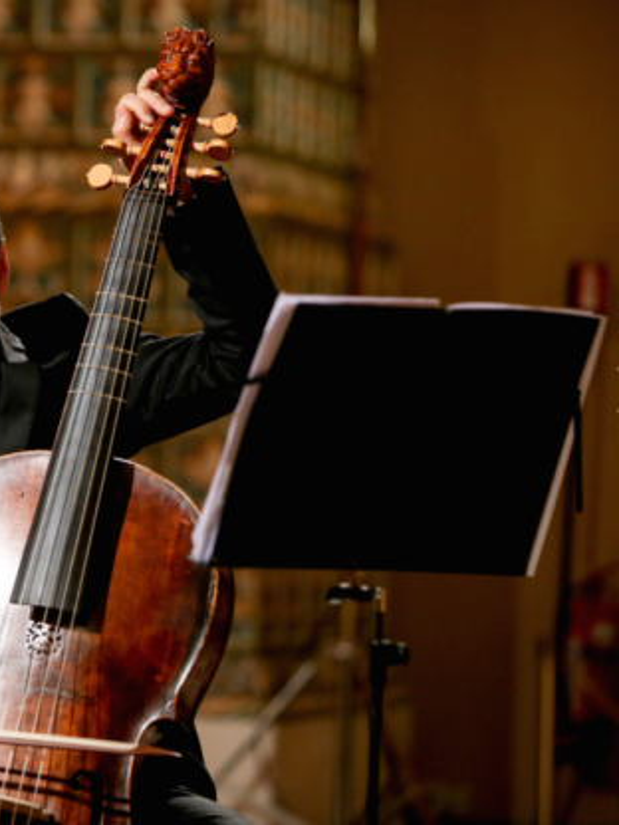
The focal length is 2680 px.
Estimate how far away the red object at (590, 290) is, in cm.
946.1
